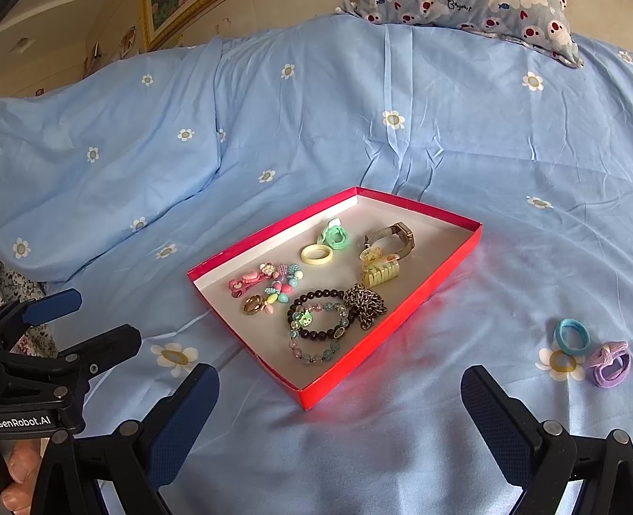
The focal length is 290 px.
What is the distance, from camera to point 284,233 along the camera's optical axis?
15.05 inches

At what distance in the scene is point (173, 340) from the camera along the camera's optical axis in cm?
24.6

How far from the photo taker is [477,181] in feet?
1.444

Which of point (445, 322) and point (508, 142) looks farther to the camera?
point (508, 142)

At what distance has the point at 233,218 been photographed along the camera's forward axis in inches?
20.71

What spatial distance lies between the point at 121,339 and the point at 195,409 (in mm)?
78

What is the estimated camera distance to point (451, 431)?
135mm

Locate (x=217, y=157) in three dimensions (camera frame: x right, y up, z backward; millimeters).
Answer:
(-302, 304, -806)

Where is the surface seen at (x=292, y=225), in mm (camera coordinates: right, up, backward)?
(-32, 43, -389)

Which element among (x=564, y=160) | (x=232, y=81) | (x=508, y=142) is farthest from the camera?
(x=232, y=81)

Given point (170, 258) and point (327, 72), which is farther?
point (327, 72)

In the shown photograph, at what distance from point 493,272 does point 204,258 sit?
389 millimetres

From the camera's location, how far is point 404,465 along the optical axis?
0.123 meters

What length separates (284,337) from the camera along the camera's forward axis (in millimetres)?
242

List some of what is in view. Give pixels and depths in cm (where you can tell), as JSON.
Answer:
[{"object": "blue hair tie", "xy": [571, 336]}, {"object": "watch", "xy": [390, 237], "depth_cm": 35.3}, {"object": "red tray", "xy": [393, 316], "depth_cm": 21.1}, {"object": "purple hair tie", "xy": [610, 366]}]

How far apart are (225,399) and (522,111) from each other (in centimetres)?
65.2

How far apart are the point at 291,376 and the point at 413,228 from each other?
9.87 inches

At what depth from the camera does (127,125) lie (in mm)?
668
